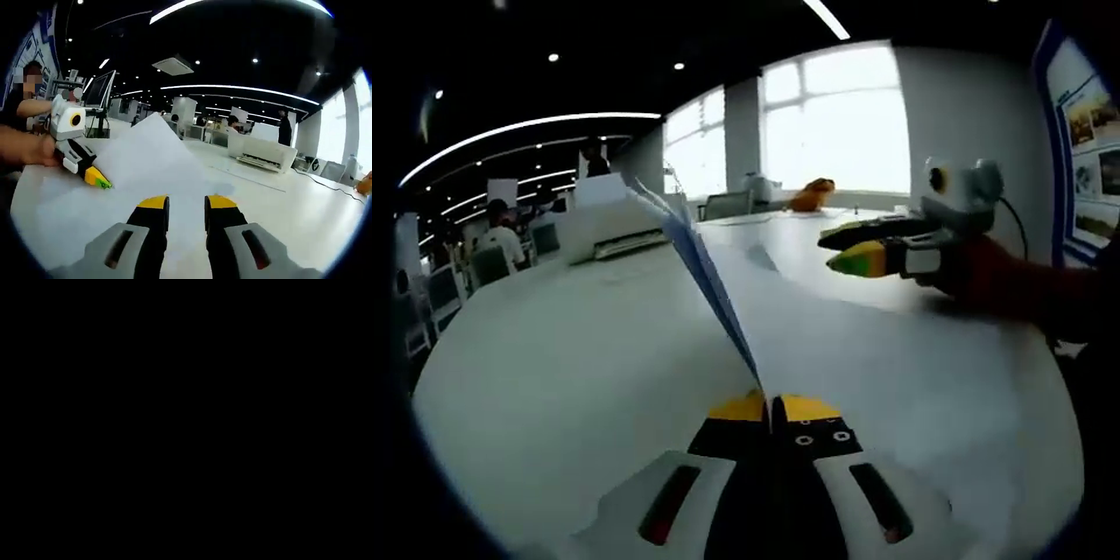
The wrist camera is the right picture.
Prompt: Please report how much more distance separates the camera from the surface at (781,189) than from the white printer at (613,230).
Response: 1894 millimeters

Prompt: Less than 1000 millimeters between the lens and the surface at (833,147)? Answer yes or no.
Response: No

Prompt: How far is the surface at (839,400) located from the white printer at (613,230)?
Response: 712 millimeters

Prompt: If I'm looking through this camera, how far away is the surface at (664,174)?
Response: 3978 millimeters

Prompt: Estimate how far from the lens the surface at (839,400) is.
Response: 126 millimeters

